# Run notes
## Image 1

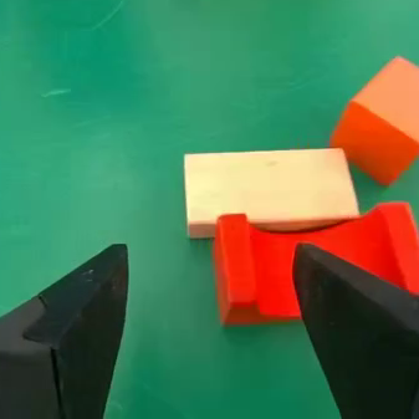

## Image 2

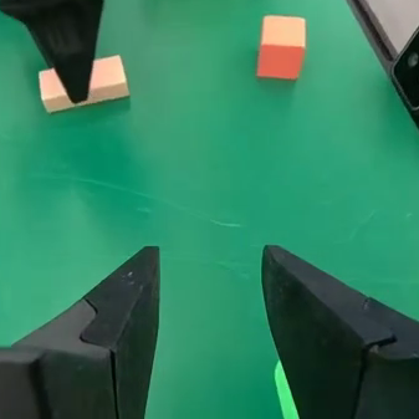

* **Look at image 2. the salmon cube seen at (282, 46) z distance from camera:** 27.0 cm
